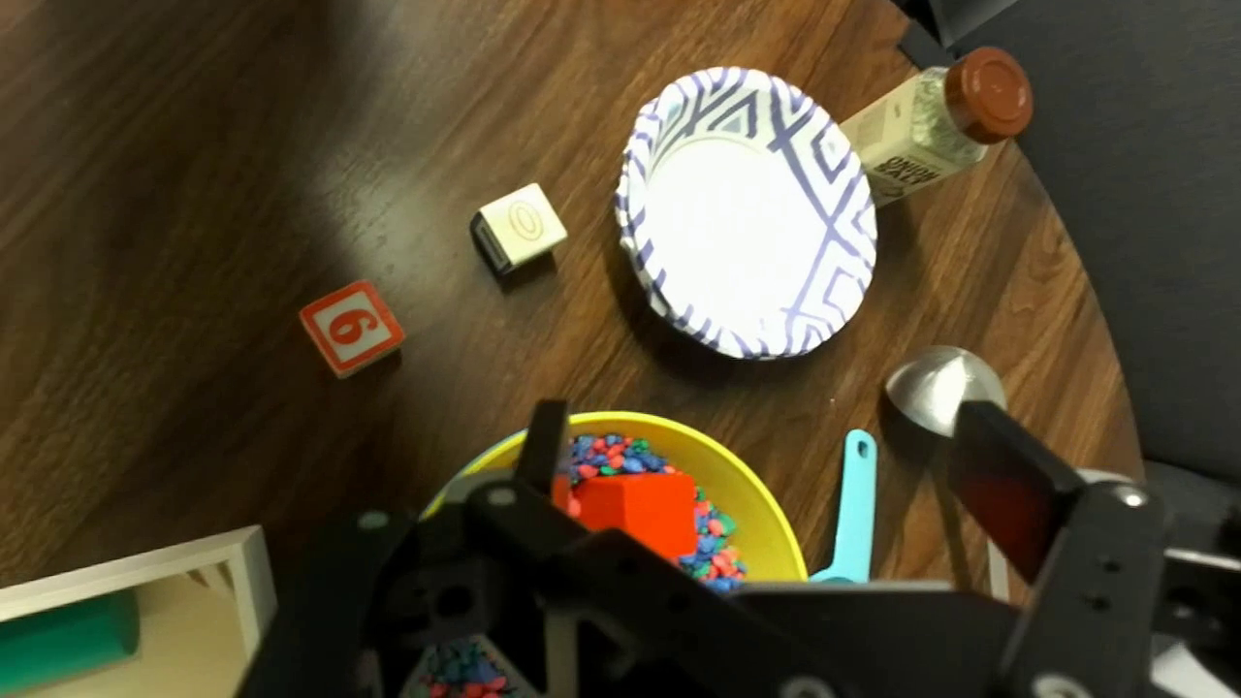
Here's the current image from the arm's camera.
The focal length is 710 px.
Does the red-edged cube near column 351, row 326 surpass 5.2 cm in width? Nope.
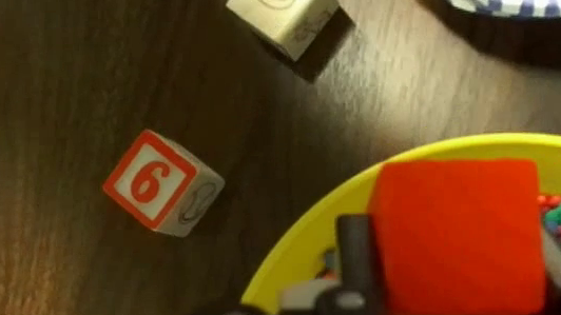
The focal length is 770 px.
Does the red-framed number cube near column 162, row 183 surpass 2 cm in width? Yep.
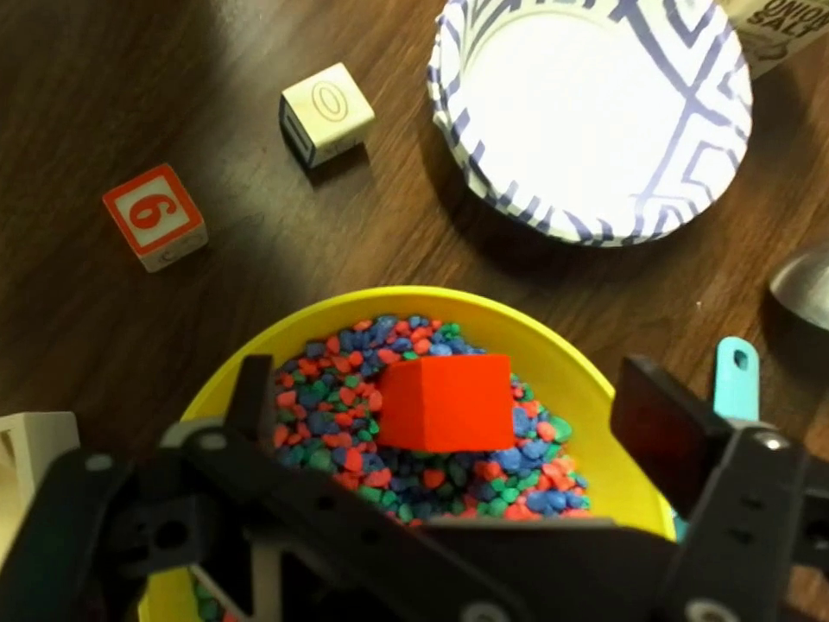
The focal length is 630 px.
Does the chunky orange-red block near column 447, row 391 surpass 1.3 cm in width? Yep.
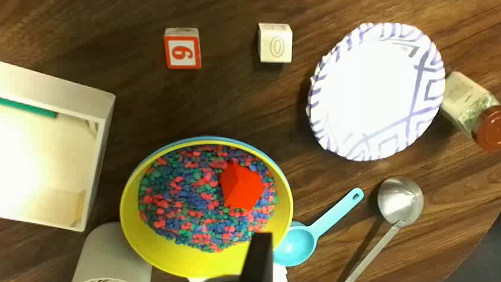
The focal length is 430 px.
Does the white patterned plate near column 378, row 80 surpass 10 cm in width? Yep.
